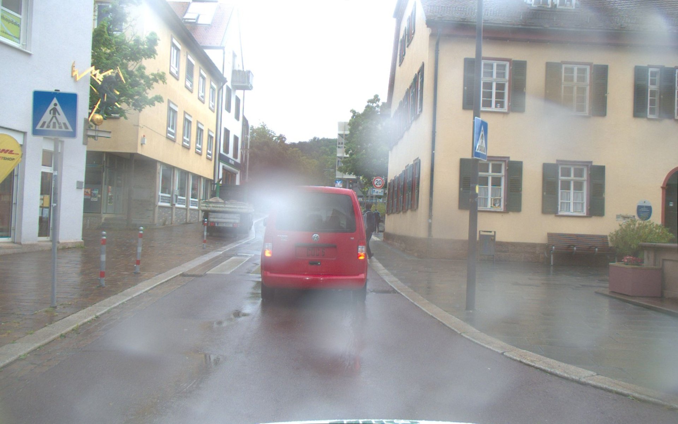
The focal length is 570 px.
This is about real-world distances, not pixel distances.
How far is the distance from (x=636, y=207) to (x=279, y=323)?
1437cm

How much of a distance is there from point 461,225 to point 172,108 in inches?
748

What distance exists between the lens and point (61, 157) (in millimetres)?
15528

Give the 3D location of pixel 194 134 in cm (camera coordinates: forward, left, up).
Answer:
(3560, 935, 441)

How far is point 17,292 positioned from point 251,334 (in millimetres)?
3263

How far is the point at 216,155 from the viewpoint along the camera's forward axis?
41.9m

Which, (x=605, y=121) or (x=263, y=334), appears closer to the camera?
(x=263, y=334)

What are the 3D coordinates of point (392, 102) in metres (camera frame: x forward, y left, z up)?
(29.60, -2.51, 5.25)

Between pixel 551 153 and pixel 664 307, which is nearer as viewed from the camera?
pixel 664 307

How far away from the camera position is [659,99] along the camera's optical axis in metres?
18.5

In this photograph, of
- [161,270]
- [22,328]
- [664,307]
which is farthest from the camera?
[161,270]

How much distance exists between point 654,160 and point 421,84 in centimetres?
799

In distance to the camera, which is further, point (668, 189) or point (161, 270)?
point (668, 189)

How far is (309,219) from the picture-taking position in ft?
28.1

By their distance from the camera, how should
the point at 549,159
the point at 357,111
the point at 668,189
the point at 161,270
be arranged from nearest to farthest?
the point at 161,270
the point at 549,159
the point at 668,189
the point at 357,111

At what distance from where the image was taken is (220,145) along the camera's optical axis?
42167 millimetres

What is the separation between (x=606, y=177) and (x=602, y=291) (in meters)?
8.40

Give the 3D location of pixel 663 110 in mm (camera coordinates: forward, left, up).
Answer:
(18266, -10219, 2997)

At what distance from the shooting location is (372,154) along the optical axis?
1365 inches

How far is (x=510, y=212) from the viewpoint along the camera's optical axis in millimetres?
18124

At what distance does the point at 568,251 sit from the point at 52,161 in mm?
15259

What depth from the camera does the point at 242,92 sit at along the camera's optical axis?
4971 centimetres

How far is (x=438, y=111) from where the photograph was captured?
18141mm
